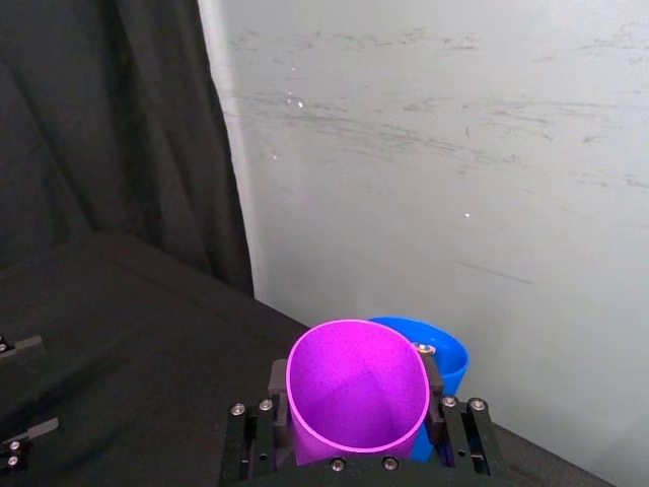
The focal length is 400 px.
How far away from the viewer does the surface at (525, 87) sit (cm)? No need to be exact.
48
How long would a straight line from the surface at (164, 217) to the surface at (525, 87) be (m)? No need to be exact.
0.69
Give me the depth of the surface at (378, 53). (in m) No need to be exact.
0.57
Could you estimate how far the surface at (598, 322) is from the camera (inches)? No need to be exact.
22
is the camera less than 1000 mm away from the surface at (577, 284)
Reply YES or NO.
YES.
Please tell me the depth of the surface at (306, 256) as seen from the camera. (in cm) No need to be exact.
90
